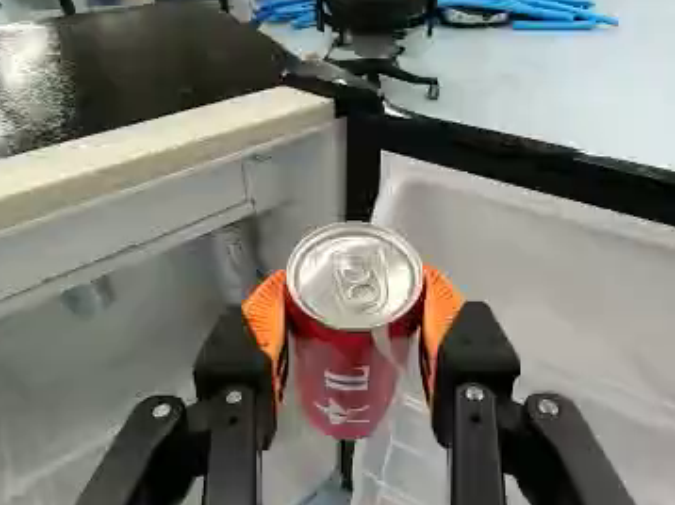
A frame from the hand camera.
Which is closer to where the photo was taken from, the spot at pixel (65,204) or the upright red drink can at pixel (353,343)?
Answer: Should be the upright red drink can at pixel (353,343).
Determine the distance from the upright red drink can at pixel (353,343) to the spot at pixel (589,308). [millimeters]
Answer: ~281 mm
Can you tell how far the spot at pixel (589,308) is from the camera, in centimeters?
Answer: It's 36.7 cm away.
